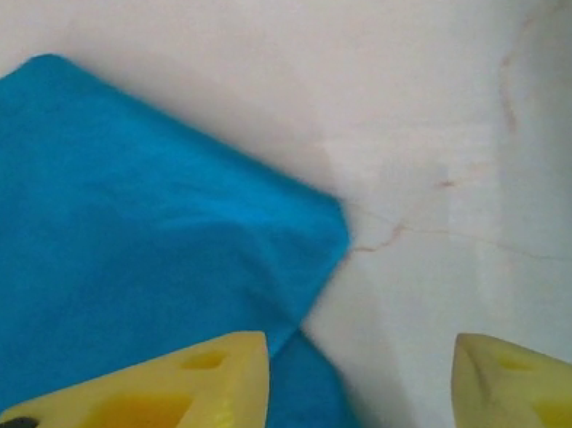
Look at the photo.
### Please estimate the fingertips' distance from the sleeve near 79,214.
around 12.6 cm

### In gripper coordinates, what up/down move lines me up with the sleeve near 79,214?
down: 2.7 cm

